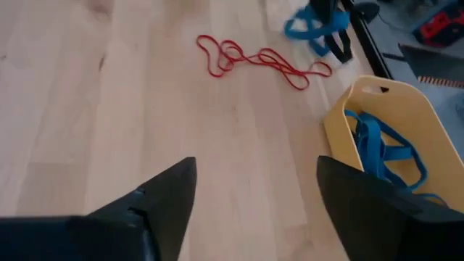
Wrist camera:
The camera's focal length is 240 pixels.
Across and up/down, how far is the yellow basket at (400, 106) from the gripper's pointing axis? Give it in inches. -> 9.7 inches right, then 1.4 inches down
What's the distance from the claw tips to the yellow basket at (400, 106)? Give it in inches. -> Approx. 13.8 inches
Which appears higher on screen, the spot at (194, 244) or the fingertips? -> The fingertips
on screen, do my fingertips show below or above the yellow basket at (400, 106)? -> Below
